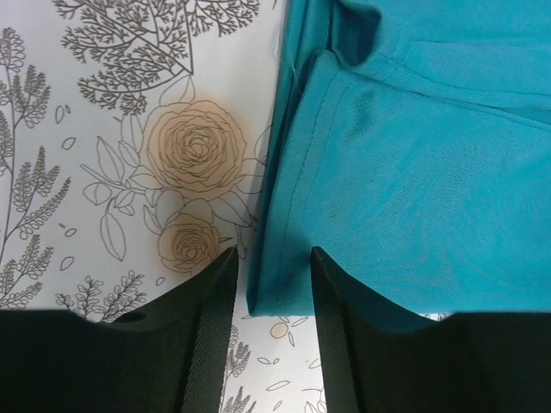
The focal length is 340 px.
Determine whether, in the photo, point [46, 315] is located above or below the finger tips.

below

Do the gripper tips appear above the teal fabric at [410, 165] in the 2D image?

no

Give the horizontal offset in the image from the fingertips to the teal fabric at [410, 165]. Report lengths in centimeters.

right: 6.5 centimeters

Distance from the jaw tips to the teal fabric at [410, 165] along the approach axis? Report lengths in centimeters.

around 3.8 centimeters

